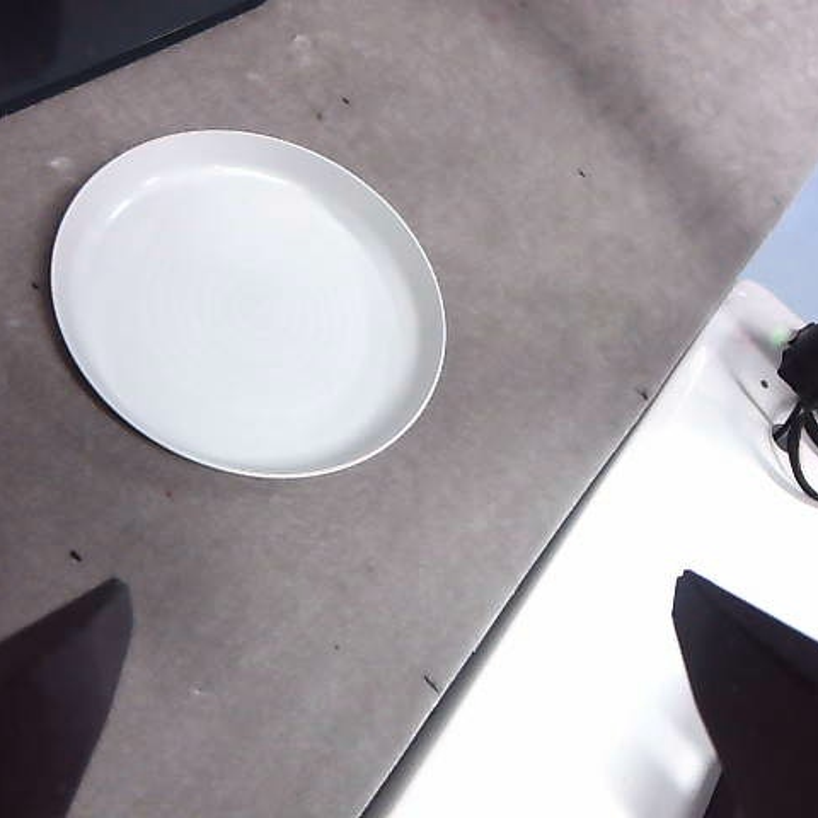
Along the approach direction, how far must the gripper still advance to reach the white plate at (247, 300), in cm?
Close to 27.2 cm.
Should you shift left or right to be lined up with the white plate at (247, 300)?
I'd say left.
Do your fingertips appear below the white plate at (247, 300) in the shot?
Yes.
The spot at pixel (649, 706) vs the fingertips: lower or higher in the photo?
The spot at pixel (649, 706) is lower in the photo.
